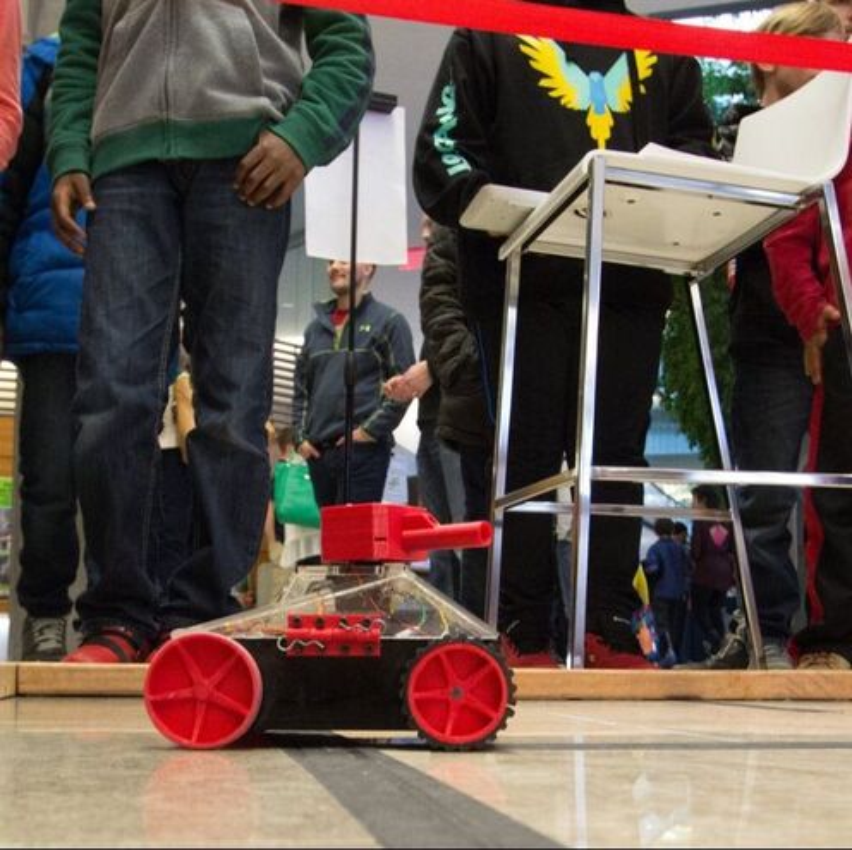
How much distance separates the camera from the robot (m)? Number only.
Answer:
1.37
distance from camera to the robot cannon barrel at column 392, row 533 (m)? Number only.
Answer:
1.41
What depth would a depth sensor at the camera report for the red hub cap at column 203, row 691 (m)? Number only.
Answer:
1.35
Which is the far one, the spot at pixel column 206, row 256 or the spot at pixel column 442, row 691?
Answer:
spot at pixel column 206, row 256
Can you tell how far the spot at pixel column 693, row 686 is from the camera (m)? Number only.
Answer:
2.08
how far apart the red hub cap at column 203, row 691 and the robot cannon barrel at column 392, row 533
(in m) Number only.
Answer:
0.17
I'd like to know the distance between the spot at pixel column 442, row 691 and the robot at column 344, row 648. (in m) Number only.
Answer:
0.07
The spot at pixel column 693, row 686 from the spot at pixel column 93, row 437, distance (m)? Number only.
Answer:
0.67
